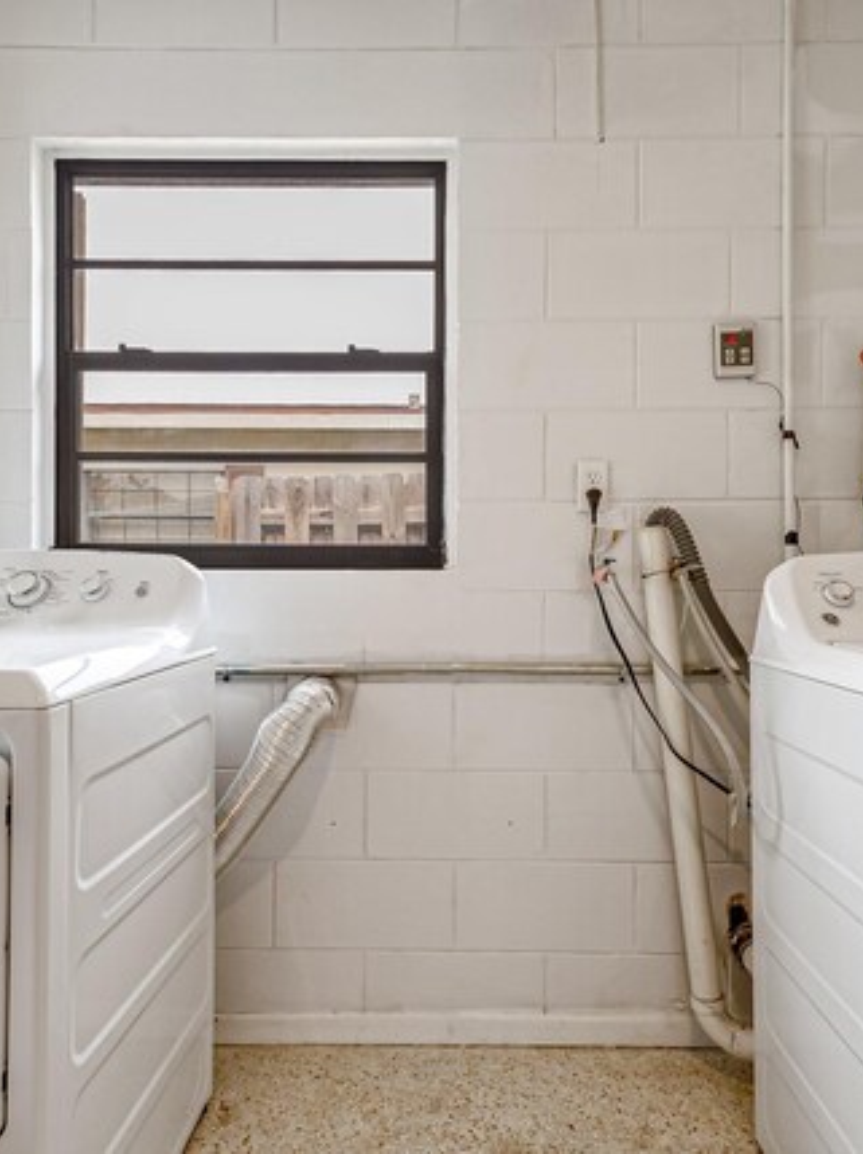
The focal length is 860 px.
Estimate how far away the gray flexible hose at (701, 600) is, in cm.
176.7
